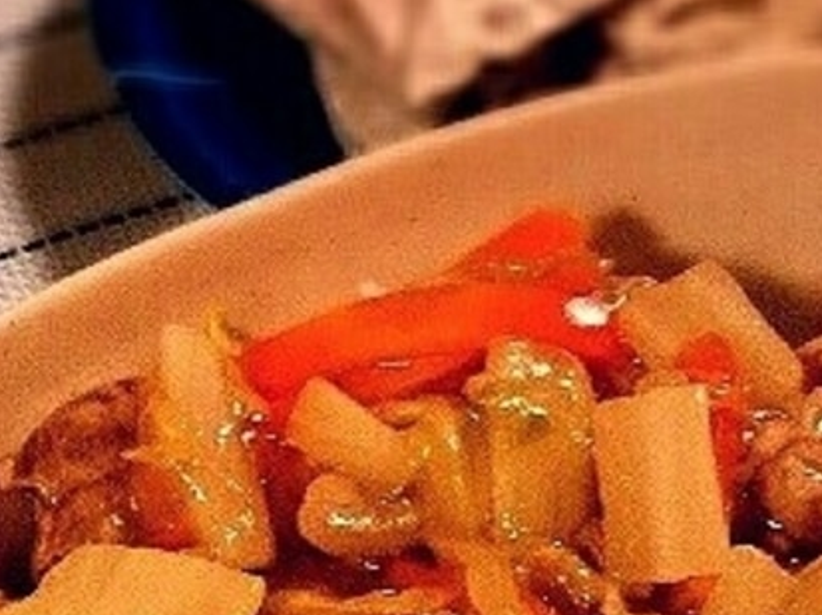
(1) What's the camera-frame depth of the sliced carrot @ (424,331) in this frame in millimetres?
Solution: 467
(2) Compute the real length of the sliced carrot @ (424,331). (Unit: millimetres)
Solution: 51
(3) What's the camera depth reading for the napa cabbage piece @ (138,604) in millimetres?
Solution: 441
